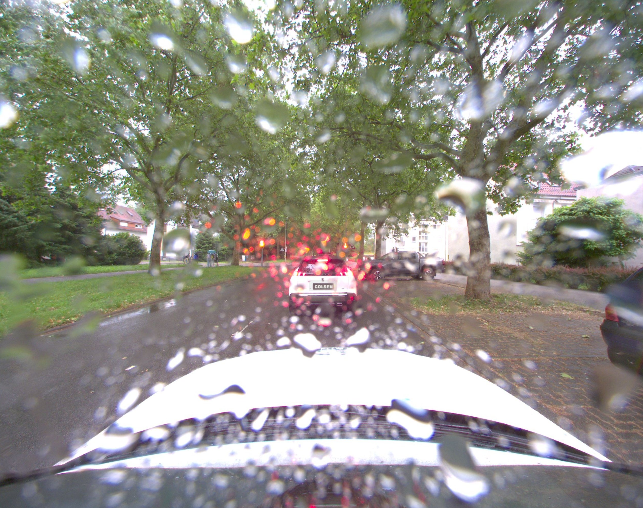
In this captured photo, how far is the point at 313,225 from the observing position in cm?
4802

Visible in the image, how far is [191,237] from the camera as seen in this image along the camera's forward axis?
50.3 m

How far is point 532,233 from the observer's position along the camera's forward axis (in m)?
14.6

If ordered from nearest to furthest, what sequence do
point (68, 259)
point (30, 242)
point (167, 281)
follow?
point (167, 281) < point (30, 242) < point (68, 259)

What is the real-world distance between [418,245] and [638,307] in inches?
2140

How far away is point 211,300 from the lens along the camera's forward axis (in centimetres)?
841

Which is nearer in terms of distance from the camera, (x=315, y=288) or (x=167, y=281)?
(x=315, y=288)

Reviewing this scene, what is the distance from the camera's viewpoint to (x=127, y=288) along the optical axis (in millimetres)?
9495

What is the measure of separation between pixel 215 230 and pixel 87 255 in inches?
1361

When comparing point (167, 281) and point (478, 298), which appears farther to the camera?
point (167, 281)

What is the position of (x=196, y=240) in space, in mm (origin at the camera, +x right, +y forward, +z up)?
(-24404, 48571, 2618)

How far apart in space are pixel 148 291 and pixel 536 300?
1313 cm

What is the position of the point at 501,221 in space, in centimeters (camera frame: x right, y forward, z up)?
(1711, 2339, 302)

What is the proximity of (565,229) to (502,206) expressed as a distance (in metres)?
6.45

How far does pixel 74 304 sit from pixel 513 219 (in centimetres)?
2877

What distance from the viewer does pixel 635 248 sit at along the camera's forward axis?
1398cm

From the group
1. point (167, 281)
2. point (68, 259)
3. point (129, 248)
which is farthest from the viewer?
point (129, 248)

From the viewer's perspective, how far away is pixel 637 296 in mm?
2854

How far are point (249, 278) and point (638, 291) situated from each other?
53.7 ft

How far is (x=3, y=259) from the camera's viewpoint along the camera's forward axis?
66.9 feet

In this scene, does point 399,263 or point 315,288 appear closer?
point 315,288

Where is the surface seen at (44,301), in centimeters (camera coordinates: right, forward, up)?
(-764, 691, -131)

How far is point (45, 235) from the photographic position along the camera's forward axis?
71.6ft
